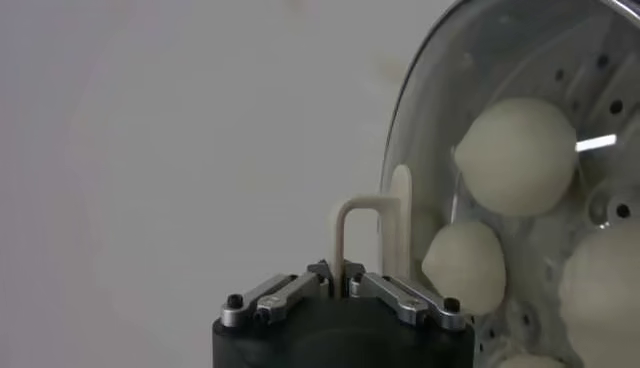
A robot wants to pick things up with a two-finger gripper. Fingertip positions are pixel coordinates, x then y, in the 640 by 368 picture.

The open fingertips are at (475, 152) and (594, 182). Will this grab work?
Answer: Yes

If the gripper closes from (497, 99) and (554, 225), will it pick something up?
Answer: Yes

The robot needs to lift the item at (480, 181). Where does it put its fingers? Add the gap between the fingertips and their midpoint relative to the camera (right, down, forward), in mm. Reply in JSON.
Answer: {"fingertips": [[522, 83], [527, 228]], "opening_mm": 90, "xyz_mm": [126, -18, 202]}

